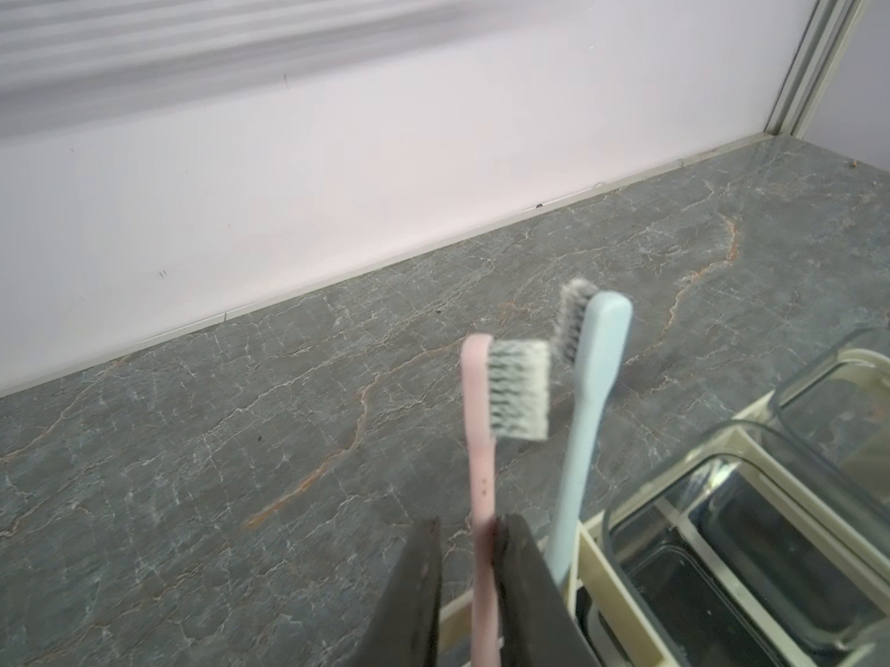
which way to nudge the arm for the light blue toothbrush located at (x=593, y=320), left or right right
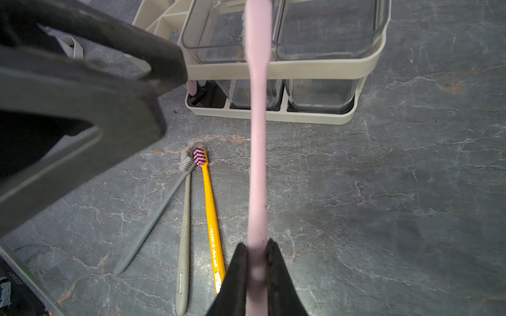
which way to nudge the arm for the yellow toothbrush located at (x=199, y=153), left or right left
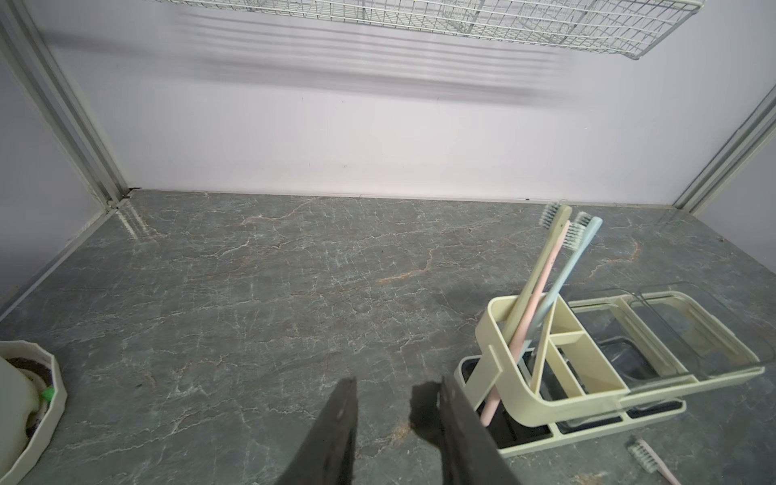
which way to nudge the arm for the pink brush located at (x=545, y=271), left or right right
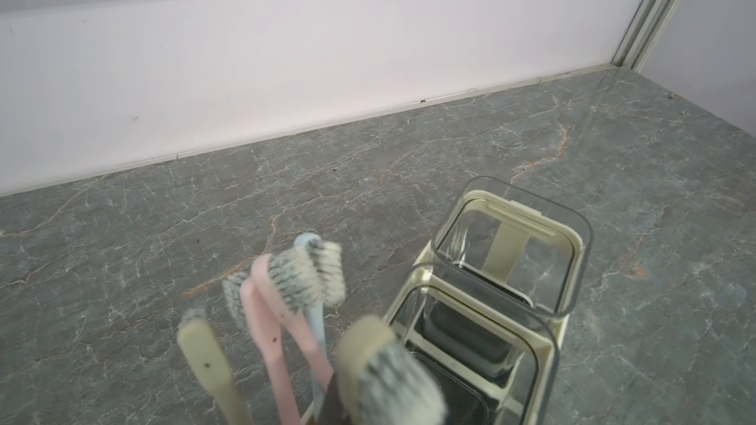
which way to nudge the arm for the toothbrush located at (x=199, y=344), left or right left
